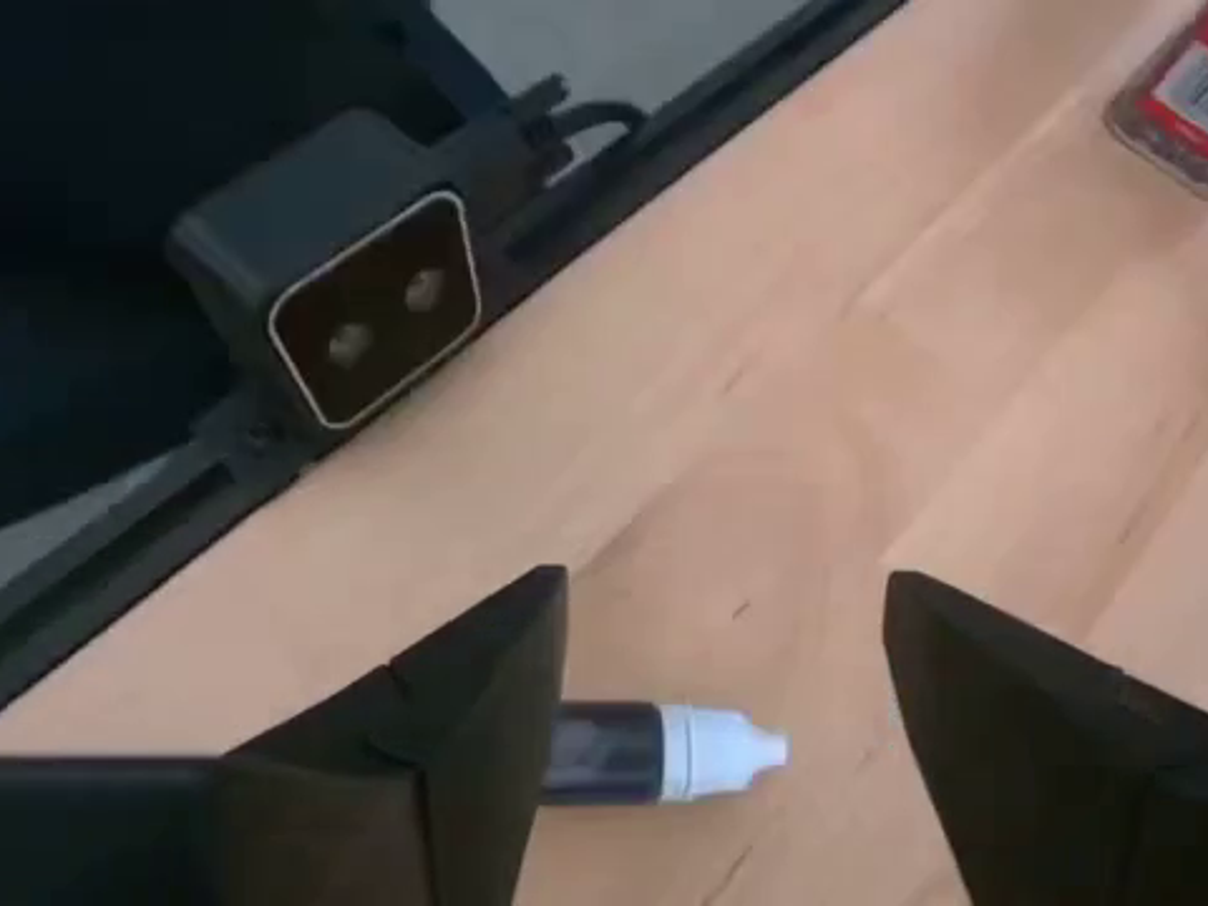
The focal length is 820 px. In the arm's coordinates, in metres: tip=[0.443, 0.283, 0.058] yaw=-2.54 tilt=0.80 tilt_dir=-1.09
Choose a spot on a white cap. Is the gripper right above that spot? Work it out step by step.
White cap: pixel (670, 751)
Spot straight below the gripper: (678, 680)
Offset right in the picture ≈ -0.004 m
Offset up in the picture ≈ -0.015 m
Picture right, in the arm's axes = (cos(yaw), sin(yaw)) = (cos(-2.54), sin(-2.54)) = (-0.824, -0.566)
Picture up, in the arm's axes = (-sin(yaw), cos(yaw)) = (0.566, -0.824)
Move = offset right * picture right + offset up * picture up = -0.004 * (-0.824, -0.566) + (-0.015) * (0.566, -0.824) = (-0.005, 0.015) m
Target = tip + move = (0.443, 0.283) + (-0.005, 0.015) = (0.438, 0.298) m
Length of the move = sqrt((-0.005)^2 + 0.015^2) = 0.016 m
Lined up (within 0.02 m)? 0.016 < 0.02, so yes
